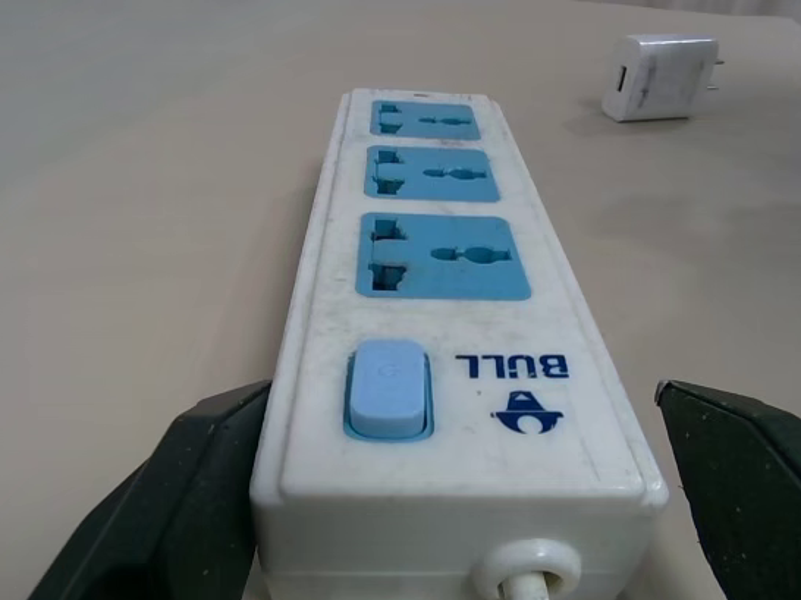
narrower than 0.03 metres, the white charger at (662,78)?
No.
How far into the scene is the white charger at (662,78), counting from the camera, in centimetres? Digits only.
27.9
